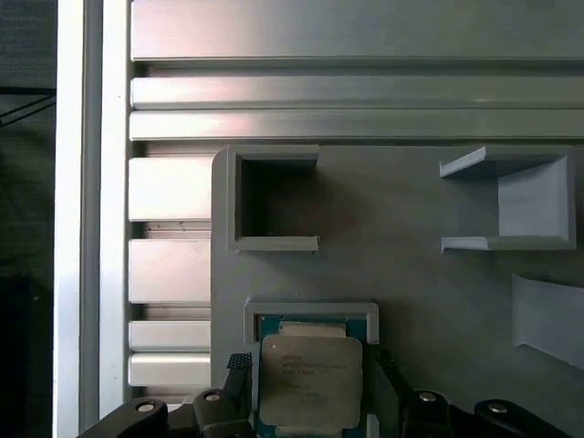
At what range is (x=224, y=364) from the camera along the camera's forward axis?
166 mm

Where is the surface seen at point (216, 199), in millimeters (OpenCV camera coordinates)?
(-35, -11, 171)

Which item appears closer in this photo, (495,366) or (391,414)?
(391,414)

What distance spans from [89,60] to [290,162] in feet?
0.403

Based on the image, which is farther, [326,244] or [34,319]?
[34,319]

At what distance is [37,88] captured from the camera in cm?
88.6

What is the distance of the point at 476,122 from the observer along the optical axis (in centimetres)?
17.7

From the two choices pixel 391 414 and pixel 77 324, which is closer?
pixel 391 414

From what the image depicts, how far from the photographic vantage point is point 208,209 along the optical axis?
17.6cm

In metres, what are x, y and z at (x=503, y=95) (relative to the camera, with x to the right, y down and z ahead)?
(0.106, -0.063, 0.178)

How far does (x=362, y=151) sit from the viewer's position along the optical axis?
171 mm

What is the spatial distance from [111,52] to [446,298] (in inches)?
7.96

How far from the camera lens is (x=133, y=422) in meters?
0.096

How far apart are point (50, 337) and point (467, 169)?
119.7 cm

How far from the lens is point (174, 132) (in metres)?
0.178

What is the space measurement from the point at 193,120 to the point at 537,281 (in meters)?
0.174

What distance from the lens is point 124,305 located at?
6.92 inches

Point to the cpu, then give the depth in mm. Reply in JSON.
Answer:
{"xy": [309, 378], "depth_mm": 152}
